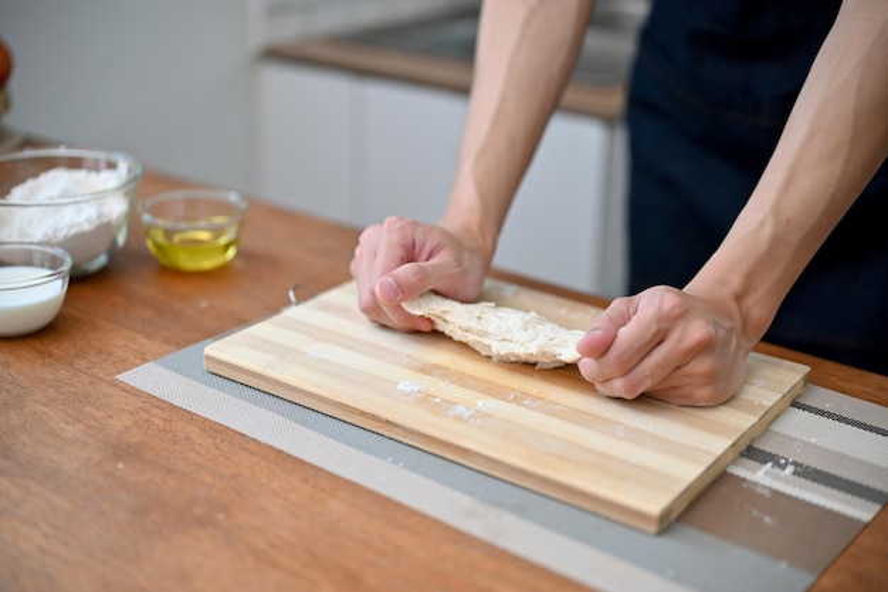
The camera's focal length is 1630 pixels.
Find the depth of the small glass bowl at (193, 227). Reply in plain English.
Seen from the camera, the small glass bowl at (193, 227) lies at a depth of 139.0 cm.
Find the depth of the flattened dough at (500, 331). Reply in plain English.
Seen from the camera, the flattened dough at (500, 331) lies at a depth of 122.7 cm.
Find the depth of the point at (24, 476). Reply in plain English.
Seen from the camera, the point at (24, 476) lies at a depth of 110.0 cm.
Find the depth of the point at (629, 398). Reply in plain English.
Seen from the camera, the point at (629, 398) lies at a depth of 115.6 cm.
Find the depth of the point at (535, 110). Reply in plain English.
Seen from the camera, the point at (535, 110) lies at a depth of 141.3 cm.
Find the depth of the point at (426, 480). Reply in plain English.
Seen from the camera, the point at (426, 480) lies at a depth of 110.0 cm.
